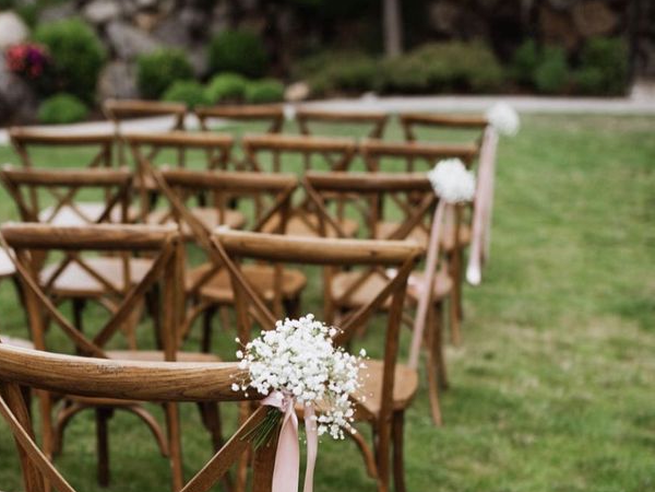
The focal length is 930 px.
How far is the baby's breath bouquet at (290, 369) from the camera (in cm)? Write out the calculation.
Endpoints: (236, 339), (355, 399)
Physical size ≈ 24.9 cm
Size in the image = √((355 - 236)² + (399 - 339)²) = 133 px
Distance = focal length × physical size / size in the image = 930 × 24.9 / 133 = 174.1 cm
